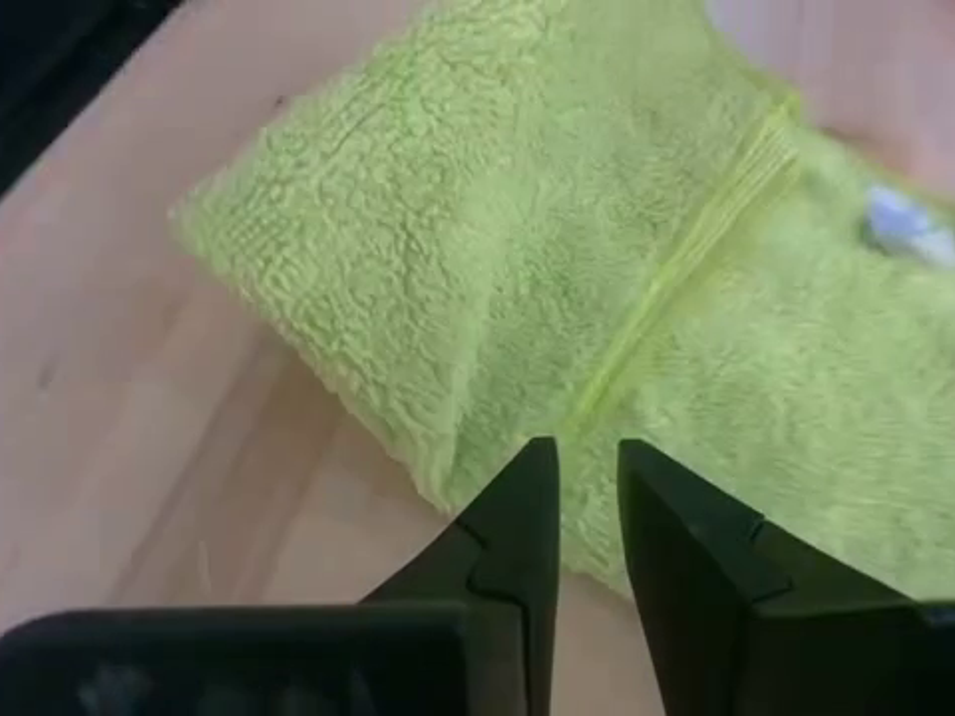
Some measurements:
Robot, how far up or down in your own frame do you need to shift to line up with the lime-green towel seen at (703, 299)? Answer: Around 1.2 cm up, I think.
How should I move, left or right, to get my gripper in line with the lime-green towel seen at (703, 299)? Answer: Right.
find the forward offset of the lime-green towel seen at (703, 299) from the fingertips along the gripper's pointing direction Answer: That'd be 6.4 cm.
